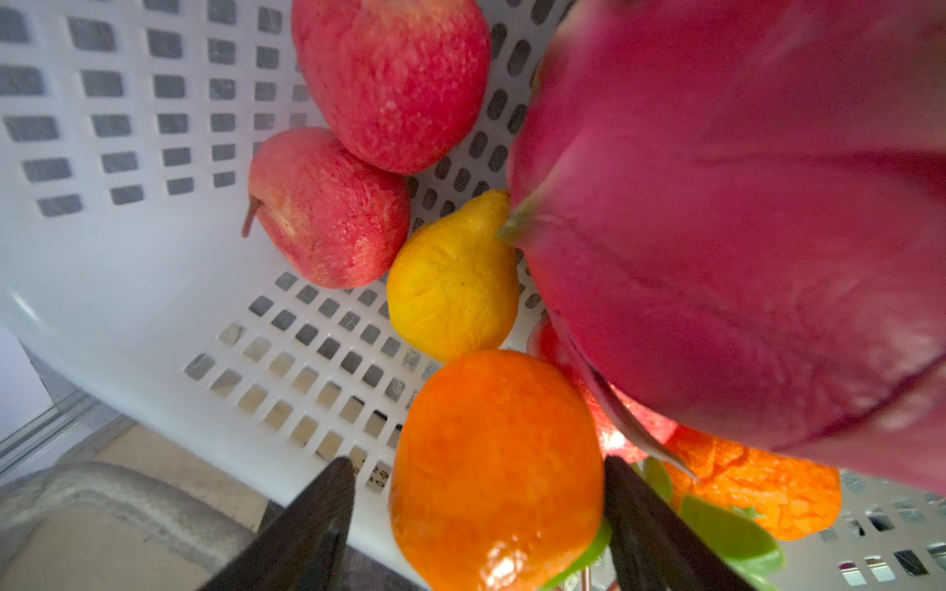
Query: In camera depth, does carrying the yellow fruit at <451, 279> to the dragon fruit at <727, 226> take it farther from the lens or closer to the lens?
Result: closer
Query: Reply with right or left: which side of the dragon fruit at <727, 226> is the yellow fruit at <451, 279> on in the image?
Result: left
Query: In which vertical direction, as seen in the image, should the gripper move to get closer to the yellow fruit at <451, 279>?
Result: up
